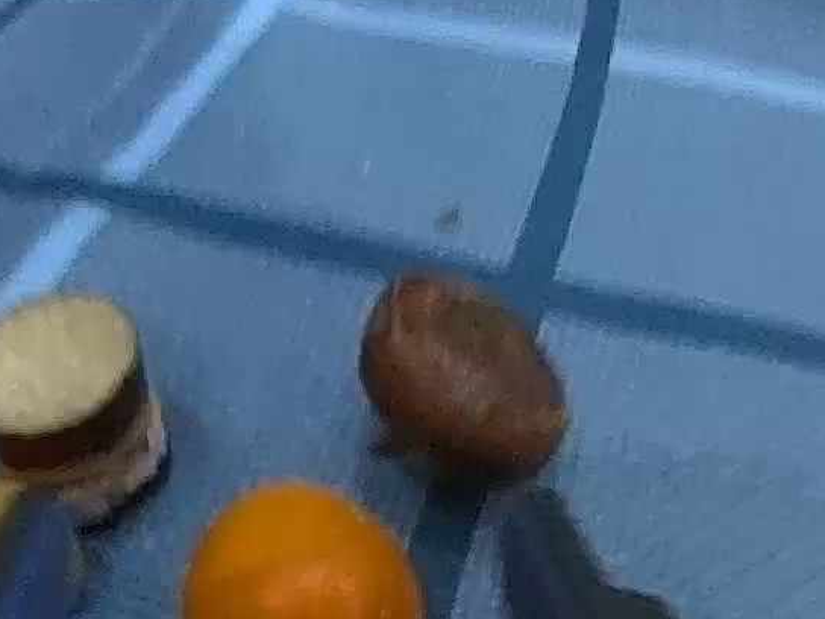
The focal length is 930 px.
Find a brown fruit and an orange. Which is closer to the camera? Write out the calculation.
Brown fruit: at (454, 372), depth ≈ 14.7 cm
Orange: at (302, 604), depth ≈ 11.6 cm
Depths: 11.6 < 14.7
Closer: orange
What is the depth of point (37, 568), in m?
0.100
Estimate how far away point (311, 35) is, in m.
0.275
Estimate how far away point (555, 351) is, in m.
0.181
